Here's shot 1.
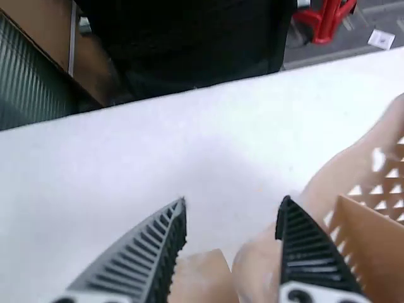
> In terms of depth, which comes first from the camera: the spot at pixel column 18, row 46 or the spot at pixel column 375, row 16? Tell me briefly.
The spot at pixel column 18, row 46, I think.
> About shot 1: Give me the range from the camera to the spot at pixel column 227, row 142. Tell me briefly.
I'd estimate 14.1 in.
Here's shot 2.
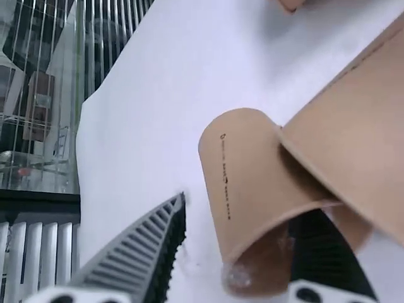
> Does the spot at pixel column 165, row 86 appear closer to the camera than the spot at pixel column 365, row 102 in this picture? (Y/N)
N
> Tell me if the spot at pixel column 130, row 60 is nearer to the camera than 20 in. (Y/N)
Y
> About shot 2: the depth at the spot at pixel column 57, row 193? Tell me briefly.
Maybe 20.1 in.
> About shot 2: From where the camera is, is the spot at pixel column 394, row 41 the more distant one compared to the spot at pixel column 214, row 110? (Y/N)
N
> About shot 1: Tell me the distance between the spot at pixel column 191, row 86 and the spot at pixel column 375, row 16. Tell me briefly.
45.2 in
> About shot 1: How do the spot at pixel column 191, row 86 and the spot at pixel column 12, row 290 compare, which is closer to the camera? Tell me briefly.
It looks like the spot at pixel column 12, row 290 is nearer.
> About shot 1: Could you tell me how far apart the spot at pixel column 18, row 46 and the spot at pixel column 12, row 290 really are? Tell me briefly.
That's roughly 31.3 in.
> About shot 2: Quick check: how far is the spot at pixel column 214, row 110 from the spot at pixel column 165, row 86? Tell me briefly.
It comes to 3.7 in.
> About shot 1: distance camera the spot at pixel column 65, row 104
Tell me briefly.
Roughly 41.0 in.
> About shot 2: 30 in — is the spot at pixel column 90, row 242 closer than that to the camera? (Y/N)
Y
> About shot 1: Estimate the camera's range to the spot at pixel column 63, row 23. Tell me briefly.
Around 40.3 in.
